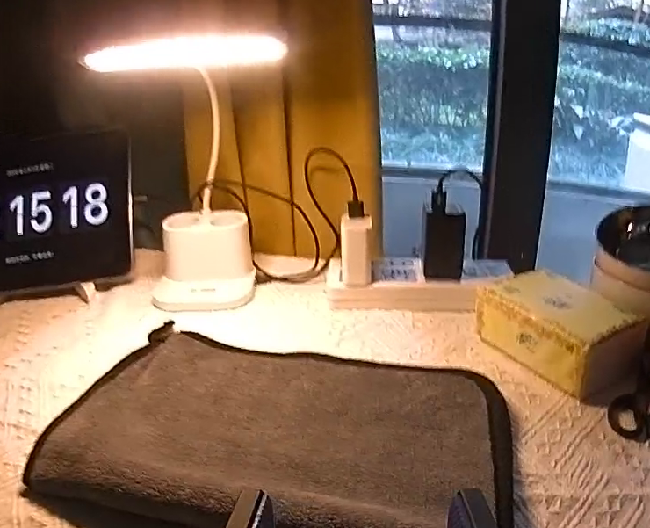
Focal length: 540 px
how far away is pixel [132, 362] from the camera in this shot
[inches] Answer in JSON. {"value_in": 16.1}
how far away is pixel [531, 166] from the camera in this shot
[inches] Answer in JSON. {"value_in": 24.4}
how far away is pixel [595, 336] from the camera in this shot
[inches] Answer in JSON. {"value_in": 14.2}
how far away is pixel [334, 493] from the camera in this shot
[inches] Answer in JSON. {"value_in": 11.0}
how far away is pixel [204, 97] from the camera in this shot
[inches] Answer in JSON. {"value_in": 22.3}
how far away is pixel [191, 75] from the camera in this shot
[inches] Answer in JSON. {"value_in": 22.3}
